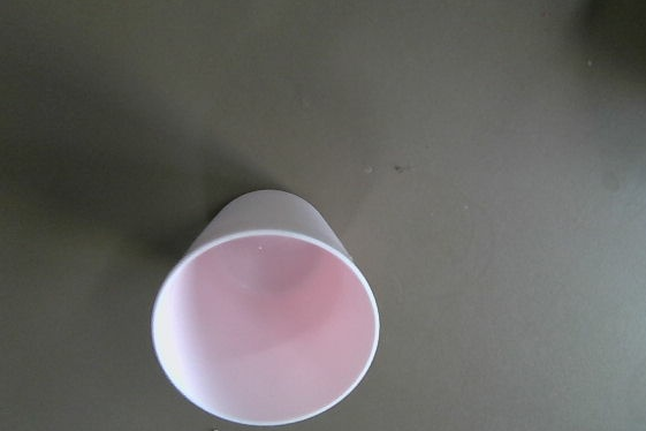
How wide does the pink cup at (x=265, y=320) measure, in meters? Something like 0.078m.
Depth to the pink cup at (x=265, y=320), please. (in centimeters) Roughly 25.1cm from the viewpoint.
